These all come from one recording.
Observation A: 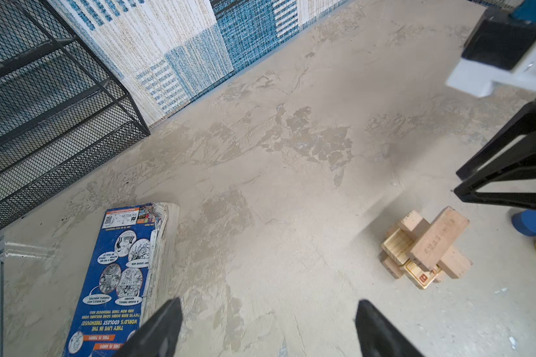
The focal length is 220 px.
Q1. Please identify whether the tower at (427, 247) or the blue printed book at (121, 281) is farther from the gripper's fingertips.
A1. The blue printed book.

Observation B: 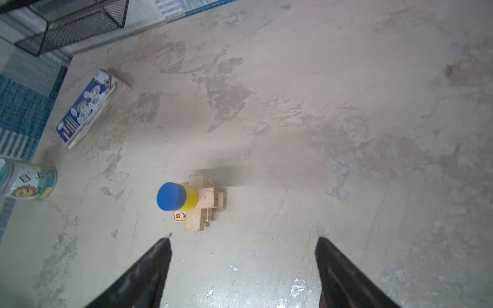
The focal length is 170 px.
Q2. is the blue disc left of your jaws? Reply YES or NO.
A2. YES.

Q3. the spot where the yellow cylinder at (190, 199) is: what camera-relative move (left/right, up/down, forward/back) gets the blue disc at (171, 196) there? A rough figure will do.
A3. 2 cm to the right, 1 cm down, 2 cm forward.

